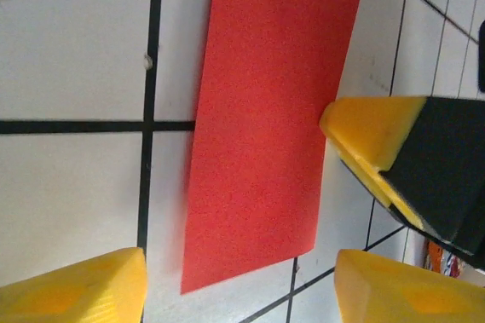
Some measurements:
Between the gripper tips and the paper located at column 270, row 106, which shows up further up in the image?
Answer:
The paper located at column 270, row 106.
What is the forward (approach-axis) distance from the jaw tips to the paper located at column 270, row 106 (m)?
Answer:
0.075 metres.
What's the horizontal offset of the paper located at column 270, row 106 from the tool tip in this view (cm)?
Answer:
Right: 1.4 centimetres.
